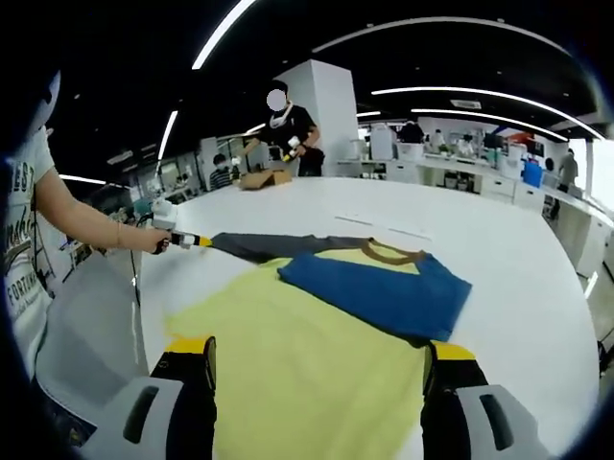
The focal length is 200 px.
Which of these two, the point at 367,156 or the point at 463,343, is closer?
the point at 463,343

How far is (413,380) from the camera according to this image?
0.514ft

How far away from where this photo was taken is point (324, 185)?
1.082 m

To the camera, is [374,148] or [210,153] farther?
[210,153]

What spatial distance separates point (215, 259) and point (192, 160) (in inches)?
211.95

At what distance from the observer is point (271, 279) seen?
1.152 ft

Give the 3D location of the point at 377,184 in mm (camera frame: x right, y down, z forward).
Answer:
(313, -325, 991)

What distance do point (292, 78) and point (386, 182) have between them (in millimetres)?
2778

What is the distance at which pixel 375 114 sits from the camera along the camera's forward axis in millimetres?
5020

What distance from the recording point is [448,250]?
0.369 m

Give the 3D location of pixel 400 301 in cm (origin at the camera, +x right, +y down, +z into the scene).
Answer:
(11.6, 7.6, 26.1)

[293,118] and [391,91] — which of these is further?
[391,91]

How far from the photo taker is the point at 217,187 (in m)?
2.553

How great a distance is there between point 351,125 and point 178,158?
14.013 feet

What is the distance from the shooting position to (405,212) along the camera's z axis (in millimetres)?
590

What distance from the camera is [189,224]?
2.553 ft

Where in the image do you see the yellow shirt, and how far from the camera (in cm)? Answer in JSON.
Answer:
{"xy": [307, 345], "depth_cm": 22.2}

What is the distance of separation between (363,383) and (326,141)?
2.962m
